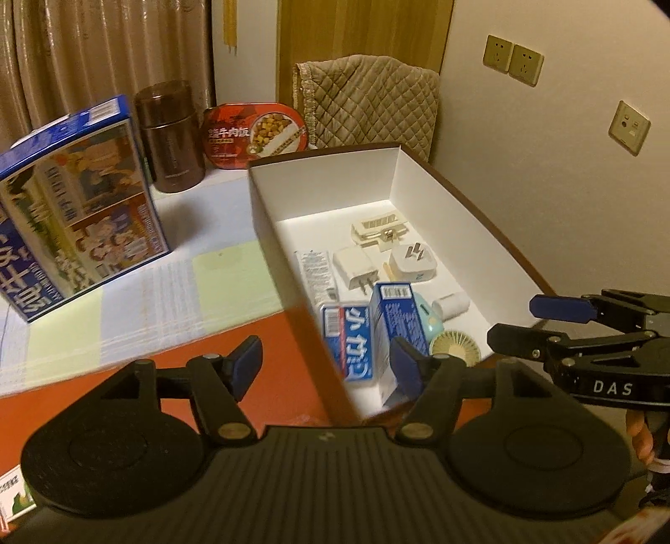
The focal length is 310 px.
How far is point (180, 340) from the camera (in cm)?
33.5
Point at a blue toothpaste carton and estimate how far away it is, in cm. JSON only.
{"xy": [350, 339], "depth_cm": 29.9}
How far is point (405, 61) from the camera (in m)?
0.679
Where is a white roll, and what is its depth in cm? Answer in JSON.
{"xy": [452, 306], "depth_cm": 37.3}
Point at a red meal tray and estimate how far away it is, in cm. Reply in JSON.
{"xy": [256, 136], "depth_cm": 54.0}
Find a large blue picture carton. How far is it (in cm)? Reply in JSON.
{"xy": [84, 201], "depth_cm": 28.1}
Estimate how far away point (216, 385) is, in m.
0.080
